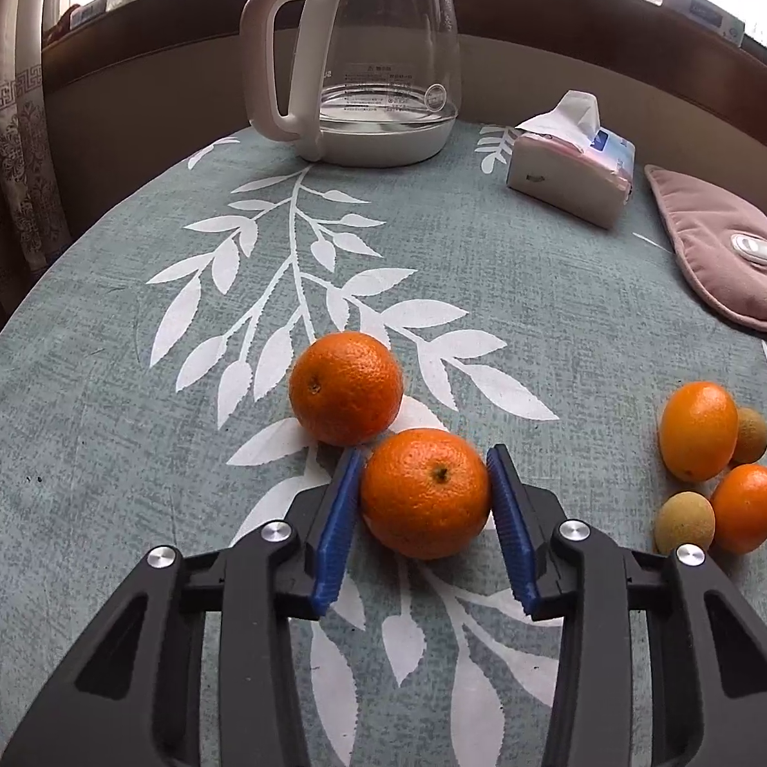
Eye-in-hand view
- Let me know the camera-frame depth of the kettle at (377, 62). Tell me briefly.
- 24.8 cm, roughly.
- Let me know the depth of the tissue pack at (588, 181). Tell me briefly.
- 25.1 cm, roughly.
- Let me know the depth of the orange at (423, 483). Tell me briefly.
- 10.1 cm, roughly.
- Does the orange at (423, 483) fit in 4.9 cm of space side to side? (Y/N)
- Y.
